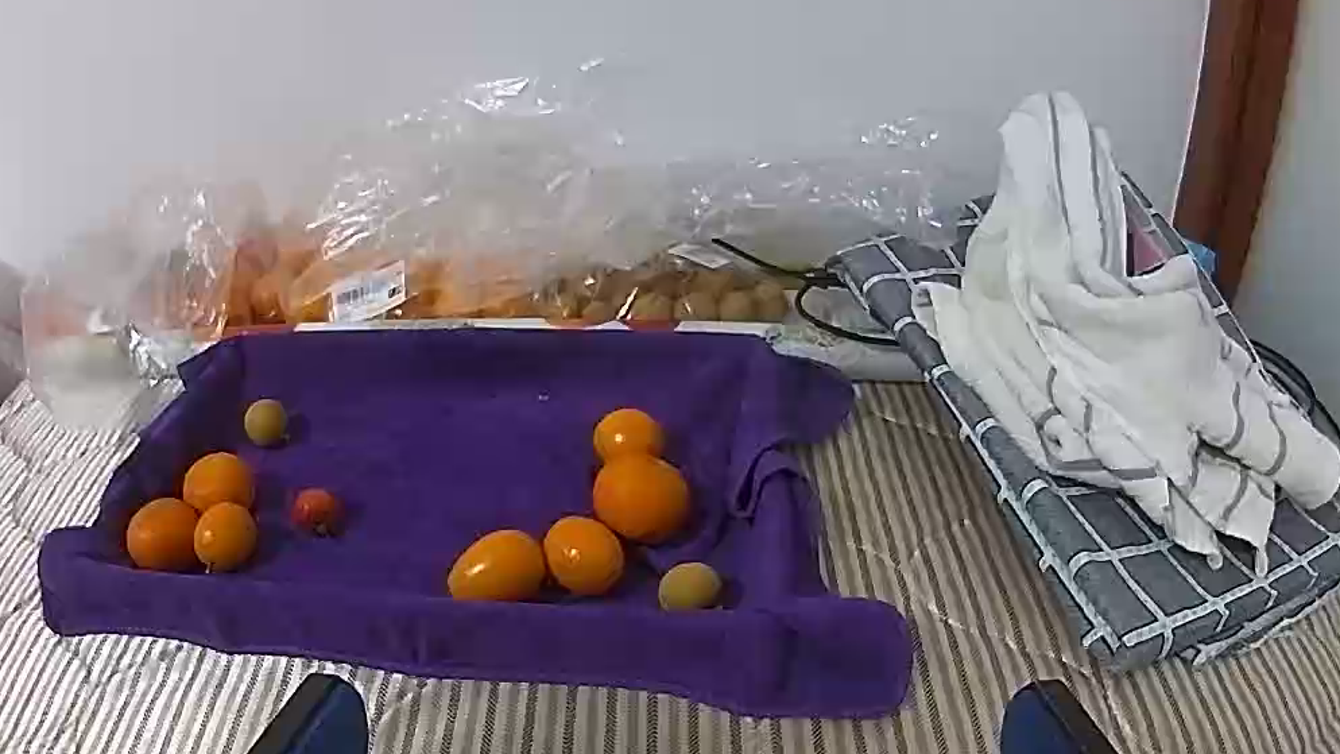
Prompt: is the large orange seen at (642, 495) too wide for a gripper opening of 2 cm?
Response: yes

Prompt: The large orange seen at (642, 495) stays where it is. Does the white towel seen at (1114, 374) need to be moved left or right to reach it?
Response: left

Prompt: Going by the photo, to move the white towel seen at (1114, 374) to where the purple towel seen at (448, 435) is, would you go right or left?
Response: left

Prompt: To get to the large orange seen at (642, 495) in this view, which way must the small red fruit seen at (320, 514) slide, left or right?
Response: right

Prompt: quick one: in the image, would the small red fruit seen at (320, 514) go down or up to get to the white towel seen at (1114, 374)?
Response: up

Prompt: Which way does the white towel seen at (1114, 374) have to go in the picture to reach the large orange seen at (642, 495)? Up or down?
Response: down

